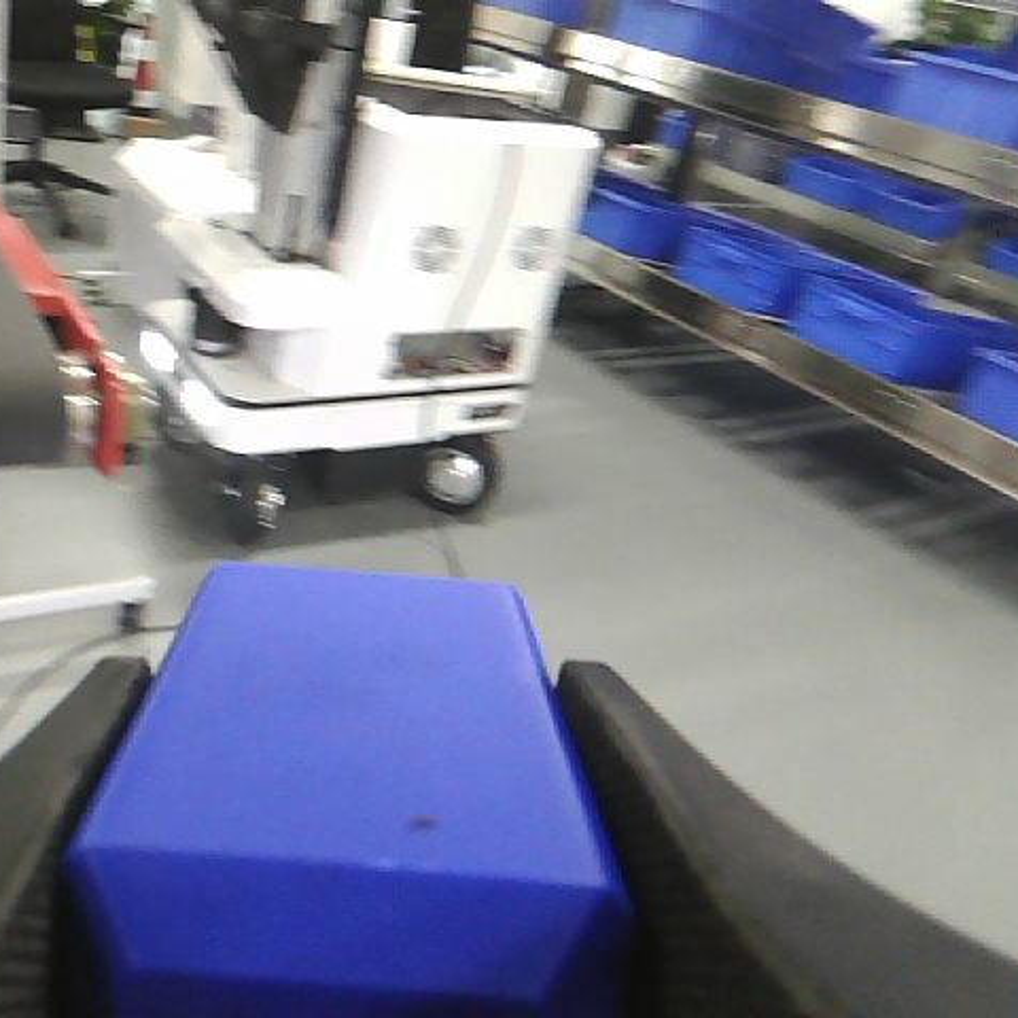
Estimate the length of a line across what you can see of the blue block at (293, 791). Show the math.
True size ≈ 4.4 cm
Opposite edges: (98, 791), (586, 791)
Apparent size = 586 - 98 = 488 px
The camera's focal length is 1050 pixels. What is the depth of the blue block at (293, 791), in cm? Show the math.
Depth = focal length × true size / apparent size = 1050 × 4.4 / 488 = 9.5 cm
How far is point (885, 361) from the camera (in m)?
2.560
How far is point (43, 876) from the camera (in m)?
0.079
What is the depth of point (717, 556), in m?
2.378
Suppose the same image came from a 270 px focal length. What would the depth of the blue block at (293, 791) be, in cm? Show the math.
Depth = focal length × true size / apparent size = 270 × 4.4 / 488 = 2.4 cm
